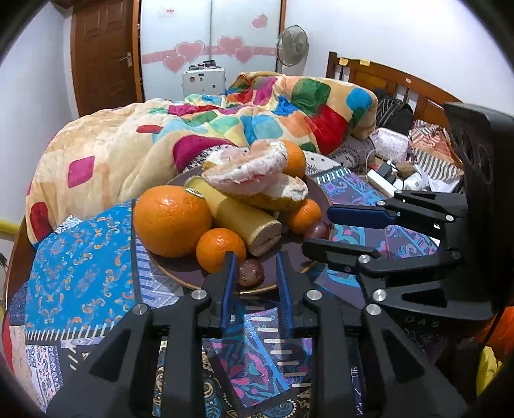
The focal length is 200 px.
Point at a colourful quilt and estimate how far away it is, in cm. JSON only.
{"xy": [193, 135], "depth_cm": 38.7}
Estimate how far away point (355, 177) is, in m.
0.28
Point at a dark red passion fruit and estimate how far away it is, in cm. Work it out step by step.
Location: (251, 273)
Edges: (251, 258), (251, 287)
Span in the image = 287 − 258 = 29 px
Actual span ≈ 2.0 cm
Distance = focal length × actual span / span in the image = 200 × 2.0 / 29 = 13.8 cm
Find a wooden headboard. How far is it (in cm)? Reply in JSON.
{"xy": [385, 80], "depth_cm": 90.8}
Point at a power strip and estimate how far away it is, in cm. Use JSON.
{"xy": [382, 183], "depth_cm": 55.6}
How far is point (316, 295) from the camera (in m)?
0.07
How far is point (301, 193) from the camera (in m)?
0.16
